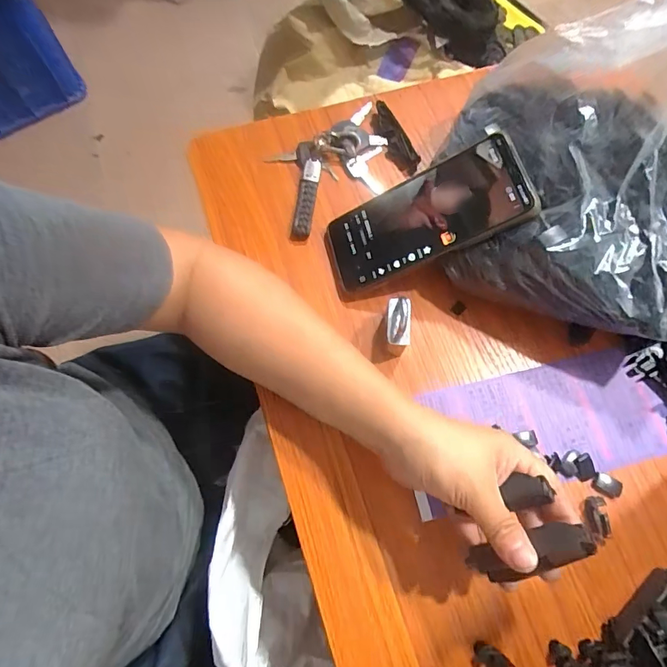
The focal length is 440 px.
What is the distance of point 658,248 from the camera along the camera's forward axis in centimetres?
32.0

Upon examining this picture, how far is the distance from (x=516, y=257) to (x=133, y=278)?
276 mm

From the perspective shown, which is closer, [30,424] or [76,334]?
[30,424]

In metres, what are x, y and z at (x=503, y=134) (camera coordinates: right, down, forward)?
(0.134, -0.156, 0.345)

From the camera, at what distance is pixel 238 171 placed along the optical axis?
17.23 inches

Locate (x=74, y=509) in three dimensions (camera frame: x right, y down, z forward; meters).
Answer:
(-0.147, 0.100, 0.249)

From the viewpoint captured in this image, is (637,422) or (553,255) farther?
(637,422)

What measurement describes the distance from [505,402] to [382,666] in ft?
0.699

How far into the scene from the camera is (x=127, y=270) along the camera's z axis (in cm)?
28.0

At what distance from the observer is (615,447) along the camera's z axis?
360mm

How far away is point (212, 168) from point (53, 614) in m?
0.374

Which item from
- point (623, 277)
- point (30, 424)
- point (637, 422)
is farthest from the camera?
point (637, 422)

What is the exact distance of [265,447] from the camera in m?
0.458

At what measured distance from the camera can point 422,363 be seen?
0.383m

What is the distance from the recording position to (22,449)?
0.230m

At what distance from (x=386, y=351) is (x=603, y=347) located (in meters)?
0.194

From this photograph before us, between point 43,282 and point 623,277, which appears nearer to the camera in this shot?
point 43,282

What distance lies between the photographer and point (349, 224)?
0.395 meters

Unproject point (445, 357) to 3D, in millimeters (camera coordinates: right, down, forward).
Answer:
(98, 21, 384)

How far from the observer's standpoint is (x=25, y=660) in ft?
0.709

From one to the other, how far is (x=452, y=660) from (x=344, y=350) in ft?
0.749

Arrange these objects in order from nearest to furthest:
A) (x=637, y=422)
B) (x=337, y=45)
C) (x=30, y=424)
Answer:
(x=30, y=424) < (x=637, y=422) < (x=337, y=45)

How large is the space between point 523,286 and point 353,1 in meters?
0.619
